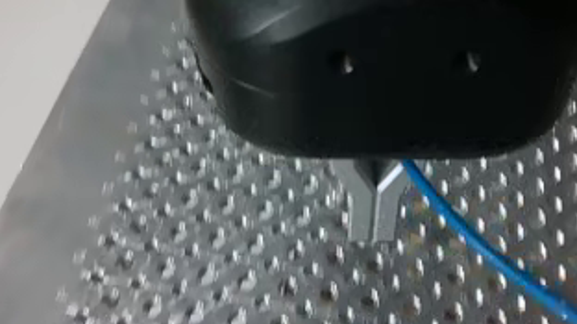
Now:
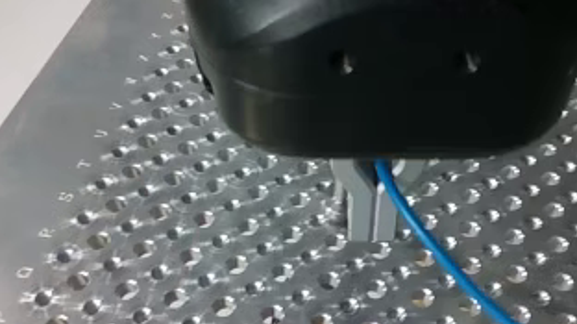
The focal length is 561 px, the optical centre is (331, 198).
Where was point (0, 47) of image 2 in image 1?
[34, 42]
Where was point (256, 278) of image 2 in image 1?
[272, 256]
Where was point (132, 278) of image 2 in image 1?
[169, 258]
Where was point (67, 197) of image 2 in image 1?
[109, 186]
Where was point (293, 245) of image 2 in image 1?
[303, 226]
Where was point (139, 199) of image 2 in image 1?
[170, 187]
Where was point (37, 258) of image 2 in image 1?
[89, 242]
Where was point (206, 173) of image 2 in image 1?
[226, 162]
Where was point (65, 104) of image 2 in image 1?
[99, 99]
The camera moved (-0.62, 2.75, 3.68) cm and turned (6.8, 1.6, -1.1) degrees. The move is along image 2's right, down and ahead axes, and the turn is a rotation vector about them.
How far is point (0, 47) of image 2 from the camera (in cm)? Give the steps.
Same point in image 1: (34, 42)
Lens distortion: small
Corrected for the turn = (34, 42) rotated by (-6.8, -1.6, 1.1) degrees = (24, 104)
Shift in y = 104 - 47 = 57 px
Pixels from centre = 104 - 198 = -94 px
Depth = (focal length × move down - pixels from centre × move ahead) / shift = (561 × 2.75 - (-94) × 3.68) / 57 = (1542.75 - (-345.92)) / 57 = 1888.67 / 57 = 33.1 cm
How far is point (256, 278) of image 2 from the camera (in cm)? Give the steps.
Same point in image 1: (272, 256)
Lens distortion: small
Corrected for the turn = (272, 256) rotated by (-6.8, -1.6, 1.1) degrees = (253, 323)
Shift in y = 323 - 278 = 45 px
Pixels from centre = 323 - 198 = 125 px
Depth = (focal length × move down - pixels from centre × move ahead) / shift = (561 × 2.75 - 125 × 3.68) / 45 = (1542.75 - 460) / 45 = 1082.75 / 45 = 24.1 cm
